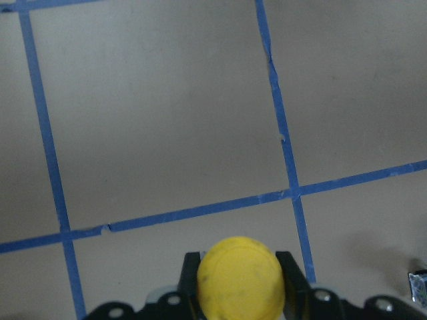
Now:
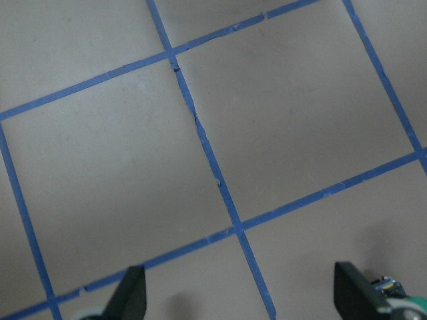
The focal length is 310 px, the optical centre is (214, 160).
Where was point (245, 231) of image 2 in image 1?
[302, 196]
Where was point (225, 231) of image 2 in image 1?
[280, 193]
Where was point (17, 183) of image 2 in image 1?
[42, 90]
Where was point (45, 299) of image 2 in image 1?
[58, 232]
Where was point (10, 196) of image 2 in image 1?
[31, 105]
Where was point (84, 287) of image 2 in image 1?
[108, 225]
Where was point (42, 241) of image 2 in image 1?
[64, 166]
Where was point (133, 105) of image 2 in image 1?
[200, 27]
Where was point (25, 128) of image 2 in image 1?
[61, 25]
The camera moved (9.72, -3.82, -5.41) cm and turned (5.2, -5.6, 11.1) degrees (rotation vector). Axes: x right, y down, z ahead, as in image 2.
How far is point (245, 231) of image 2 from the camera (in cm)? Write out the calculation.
Same point in image 1: (302, 196)
Lens distortion: small
With the camera's turn undone = (302, 196) rotated by (-5.2, 5.6, -11.1) degrees = (345, 205)
Shift in x = 345 - 245 = 100 px
Pixels from centre = 345 - 214 = 131 px
Depth = (focal length · move right - pixels from centre · move ahead) / shift = (310 · 9.72 - 131 · (-5.41)) / 100 = (3013.2 - (-708.71)) / 100 = 3721.91 / 100 = 37.2 cm
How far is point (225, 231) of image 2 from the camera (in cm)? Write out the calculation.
Same point in image 1: (280, 193)
Lens distortion: small
With the camera's turn undone = (280, 193) rotated by (-5.2, 5.6, -11.1) degrees = (321, 206)
Shift in x = 321 - 225 = 96 px
Pixels from centre = 321 - 214 = 107 px
Depth = (focal length · move right - pixels from centre · move ahead) / shift = (310 · 9.72 - 107 · (-5.41)) / 96 = (3013.2 - (-578.87)) / 96 = 3592.07 / 96 = 37.4 cm
